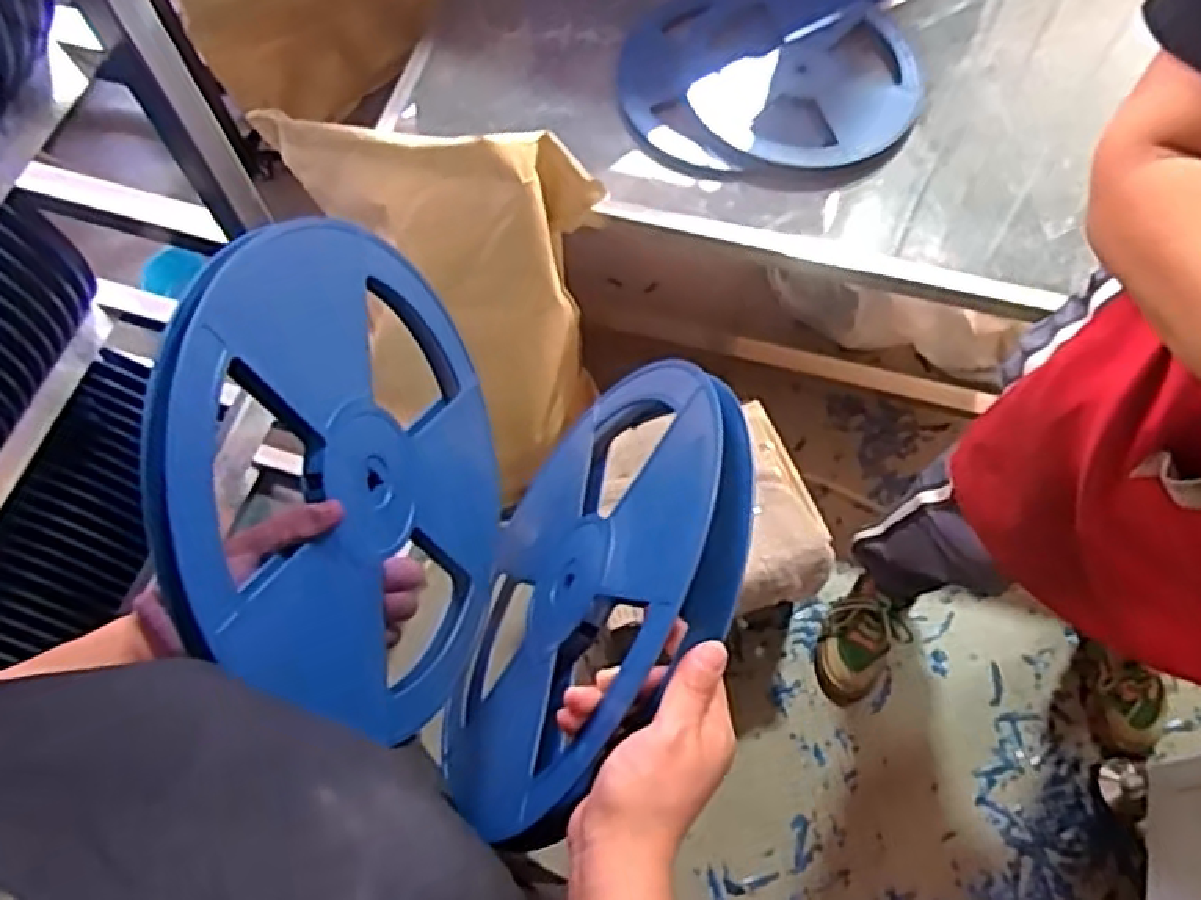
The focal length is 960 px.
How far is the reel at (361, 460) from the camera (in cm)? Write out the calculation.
Edges: (319, 218), (322, 716)
Real size ≈ 31.2 cm
Size in pixels = √((322 − 319)² + (716 − 218)²) = 498 px
Depth = focal length × real size ÷ size in pixels = 960 × 31.2 ÷ 498 = 60.1 cm
